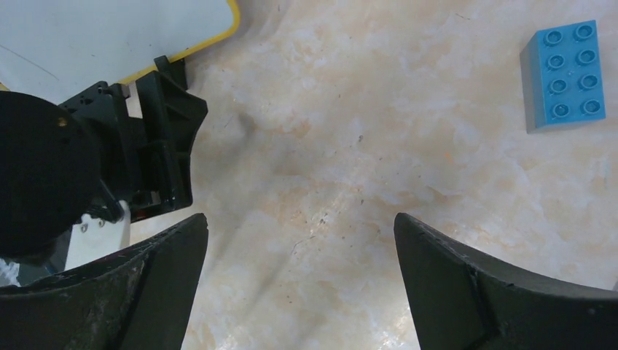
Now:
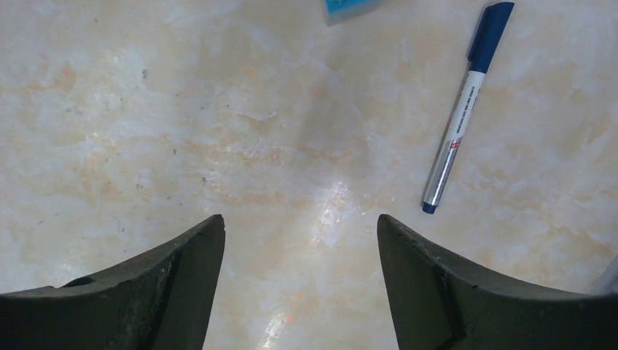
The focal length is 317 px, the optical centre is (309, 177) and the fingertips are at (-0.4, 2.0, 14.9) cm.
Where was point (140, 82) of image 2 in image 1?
[354, 143]
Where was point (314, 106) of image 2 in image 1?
[498, 195]
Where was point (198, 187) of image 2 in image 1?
[371, 236]
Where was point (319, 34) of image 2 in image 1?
[518, 138]
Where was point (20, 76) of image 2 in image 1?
[271, 122]
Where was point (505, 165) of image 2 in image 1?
out of view
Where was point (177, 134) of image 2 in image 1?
[369, 188]
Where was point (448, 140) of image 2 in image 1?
out of view
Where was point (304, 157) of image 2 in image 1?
[476, 237]
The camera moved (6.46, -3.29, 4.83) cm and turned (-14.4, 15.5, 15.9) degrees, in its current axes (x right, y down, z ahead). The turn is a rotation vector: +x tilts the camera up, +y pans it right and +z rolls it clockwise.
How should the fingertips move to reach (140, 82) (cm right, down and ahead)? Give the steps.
In image 1: (354, 143)
Lens distortion: small
Corrected for the turn = (354, 143) rotated by (14.4, -15.5, -15.9) degrees = (245, 59)
Shift in x = 245 - 140 = 105 px
Pixels from centre = 245 - 309 = -64 px
Depth = (focal length * move right - pixels from centre * move ahead) / shift = (317 * 6.46 - (-64) * 4.83) / 105 = (2047.82 - (-309.12)) / 105 = 2356.94 / 105 = 22.4 cm
Right of the camera = (x - centre x) * depth / focal length = (140 - 309) * 22.4 / 317 = -11.9 cm
Down from the camera = (y - centre y) * depth / focal length = (82 - 177) * 22.4 / 317 = -6.7 cm
Offset = (right, down, depth) - fingertips = (-11.9, -6.7, 22.4) - (-0.4, 2.0, 14.9) = (-11.5, -8.7, 7.5) cm
Would the fingertips close on that exact spot? no
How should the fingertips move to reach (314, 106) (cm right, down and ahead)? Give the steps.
In image 1: (498, 195)
Lens distortion: small
Corrected for the turn = (498, 195) rotated by (14.4, -15.5, -15.9) degrees = (388, 80)
Shift in x = 388 - 314 = 74 px
Pixels from centre = 388 - 309 = 79 px
Depth = (focal length * move right - pixels from centre * move ahead) / shift = (317 * 6.46 - 79 * 4.83) / 74 = (2047.82 - 381.57) / 74 = 1666.25 / 74 = 22.5 cm
Right of the camera = (x - centre x) * depth / focal length = (314 - 309) * 22.5 / 317 = 0.4 cm
Down from the camera = (y - centre y) * depth / focal length = (106 - 177) * 22.5 / 317 = -5.0 cm
Offset = (right, down, depth) - fingertips = (0.4, -5.0, 22.5) - (-0.4, 2.0, 14.9) = (0.8, -7.0, 7.6) cm
Would the fingertips close on that exact spot? no
